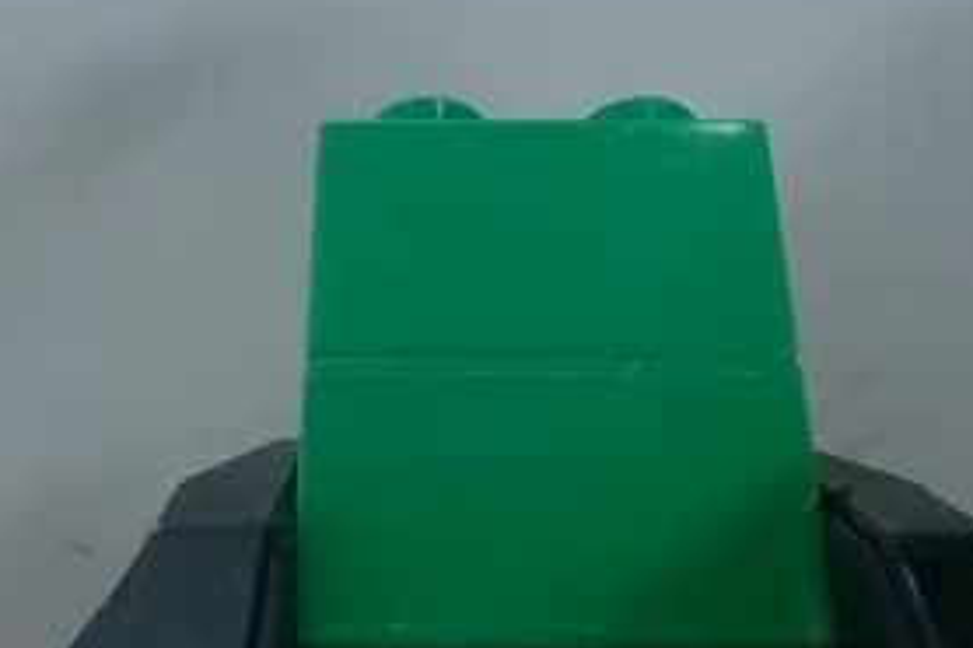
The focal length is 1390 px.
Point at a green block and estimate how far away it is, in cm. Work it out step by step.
Pixel: (558, 471)
Opposite edges: (302, 430), (806, 430)
Apparent size = 806 - 302 = 504 px
Real size ≈ 3.1 cm
Distance from the camera = focal length × real size / apparent size = 1390 × 3.1 / 504 = 8.5 cm
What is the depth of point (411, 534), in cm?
8.2
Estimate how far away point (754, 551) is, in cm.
8.1
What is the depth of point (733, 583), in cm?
8.0
